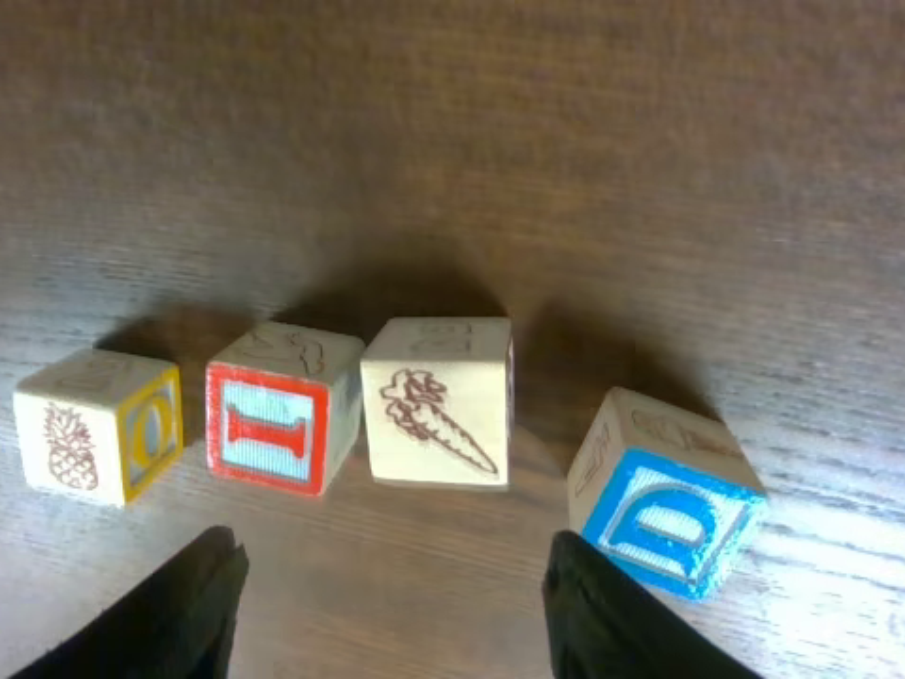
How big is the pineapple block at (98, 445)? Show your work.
Actual span ≈ 4.2 cm
Opposite edges: (98, 349), (98, 500)
Span in the image = 500 − 349 = 151 px
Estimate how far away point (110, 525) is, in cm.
20.5
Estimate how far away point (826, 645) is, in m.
0.159
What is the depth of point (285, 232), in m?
0.156
